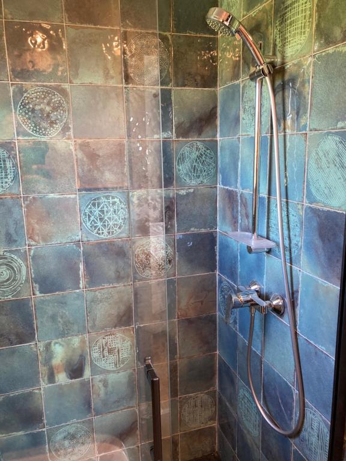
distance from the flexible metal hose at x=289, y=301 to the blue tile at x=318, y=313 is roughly 10 cm
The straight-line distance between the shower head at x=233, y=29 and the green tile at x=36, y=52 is 62 cm.
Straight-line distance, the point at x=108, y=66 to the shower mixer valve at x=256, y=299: 90 cm.
